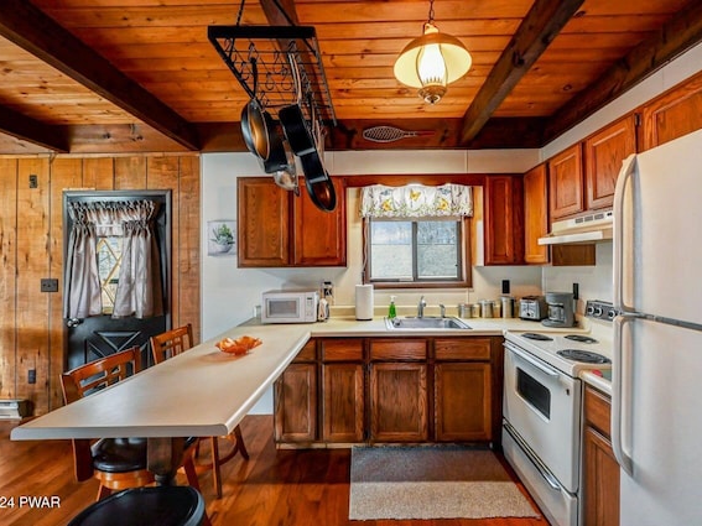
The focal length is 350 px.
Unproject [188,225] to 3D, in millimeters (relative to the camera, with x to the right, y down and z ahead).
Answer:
(-1436, -331, 3135)

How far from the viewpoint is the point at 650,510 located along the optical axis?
1.06 metres

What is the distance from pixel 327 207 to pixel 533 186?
5.40 feet

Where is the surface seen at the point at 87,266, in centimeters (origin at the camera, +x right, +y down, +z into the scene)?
(-227, 3, 308)

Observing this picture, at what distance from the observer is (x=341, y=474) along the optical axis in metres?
2.25

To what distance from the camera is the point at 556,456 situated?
1.68 meters

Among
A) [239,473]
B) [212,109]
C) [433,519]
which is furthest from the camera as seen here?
[212,109]

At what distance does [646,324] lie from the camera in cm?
106

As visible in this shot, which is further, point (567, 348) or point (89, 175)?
point (89, 175)

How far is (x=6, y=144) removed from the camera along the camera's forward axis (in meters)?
3.11

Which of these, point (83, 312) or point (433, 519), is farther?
point (83, 312)

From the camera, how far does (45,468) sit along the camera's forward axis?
2409 millimetres

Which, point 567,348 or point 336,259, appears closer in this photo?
point 567,348

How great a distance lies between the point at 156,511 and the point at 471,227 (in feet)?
9.35

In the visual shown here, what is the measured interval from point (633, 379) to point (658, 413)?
0.39 feet

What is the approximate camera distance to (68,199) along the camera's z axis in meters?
3.17

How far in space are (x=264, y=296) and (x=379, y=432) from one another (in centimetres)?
133

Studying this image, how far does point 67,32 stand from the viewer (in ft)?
5.92

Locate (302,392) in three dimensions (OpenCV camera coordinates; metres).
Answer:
(-0.34, 0.94, 2.51)

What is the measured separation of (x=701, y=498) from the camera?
0.88 metres

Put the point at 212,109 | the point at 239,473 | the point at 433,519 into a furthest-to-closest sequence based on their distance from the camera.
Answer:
1. the point at 212,109
2. the point at 239,473
3. the point at 433,519

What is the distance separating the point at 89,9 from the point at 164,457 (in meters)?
1.98

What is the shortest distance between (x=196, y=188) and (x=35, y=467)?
7.52 feet
